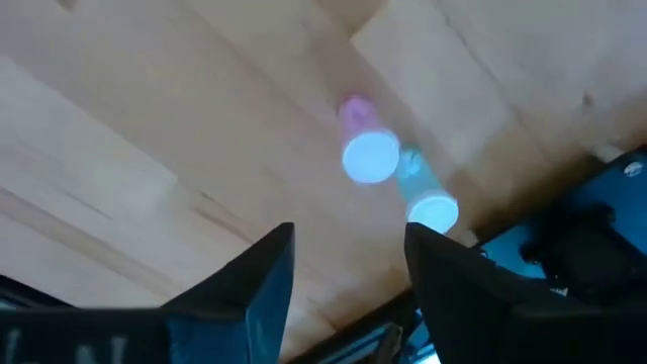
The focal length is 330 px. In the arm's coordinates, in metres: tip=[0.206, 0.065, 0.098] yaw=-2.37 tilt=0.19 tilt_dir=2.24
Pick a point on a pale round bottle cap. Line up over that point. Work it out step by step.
Pale round bottle cap: at (371, 151)
Spot straight below the gripper: (348, 158)
Offset right in the image ~ 0.011 m
Offset up in the image ~ 0.003 m
Image right, in the arm's axes = (cos(yaw), sin(yaw)) = (cos(-2.37), sin(-2.37)) = (-0.717, -0.697)
Image up, in the arm's axes = (-sin(yaw), cos(yaw)) = (0.697, -0.717)
Move = offset right * image right + offset up * image up = 0.011 * (-0.717, -0.697) + 0.003 * (0.697, -0.717) = (-0.006, -0.010) m
Goal = tip + move = (0.206, 0.065) + (-0.006, -0.010) = (0.200, 0.055) m
Distance to move = sqrt((-0.006)**2 + (-0.010)**2) = 0.012 m
Lined up to begin with (within 0.02 m)? 0.012 < 0.02, so yes
